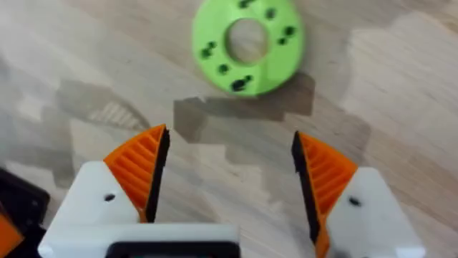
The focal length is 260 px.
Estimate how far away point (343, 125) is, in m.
0.246
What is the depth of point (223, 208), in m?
0.299
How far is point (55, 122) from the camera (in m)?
0.287
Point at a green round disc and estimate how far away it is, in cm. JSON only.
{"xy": [244, 79], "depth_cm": 22.3}
